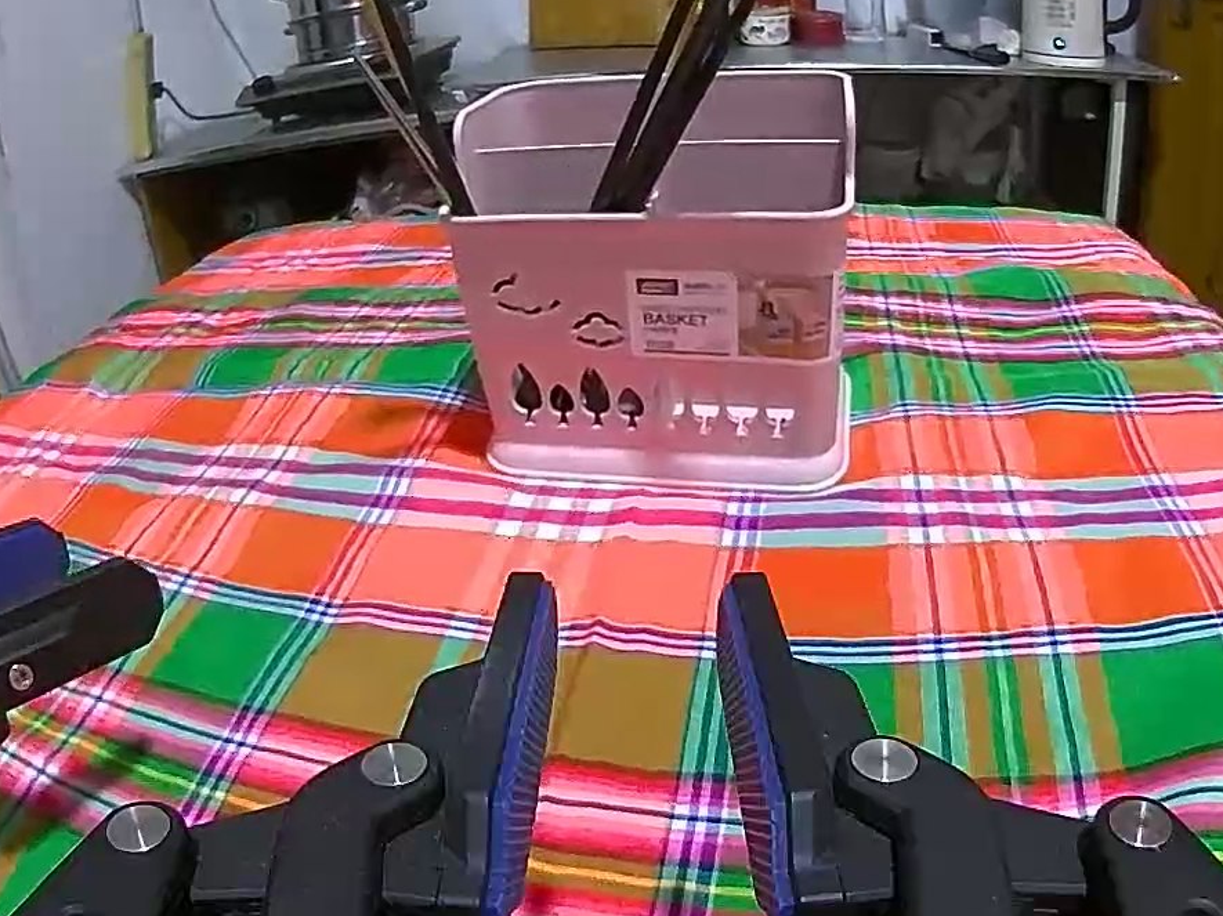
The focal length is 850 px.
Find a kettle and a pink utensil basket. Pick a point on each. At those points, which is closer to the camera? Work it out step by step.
Kettle: pixel (1068, 17), depth ~ 110.6 cm
Pink utensil basket: pixel (670, 341), depth ~ 30.0 cm
Comparison: 30.0 < 110.6
Answer: pink utensil basket
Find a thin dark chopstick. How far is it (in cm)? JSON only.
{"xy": [455, 192], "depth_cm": 29.0}
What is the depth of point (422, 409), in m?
0.381
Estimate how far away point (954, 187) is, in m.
1.549
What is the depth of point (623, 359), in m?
0.309
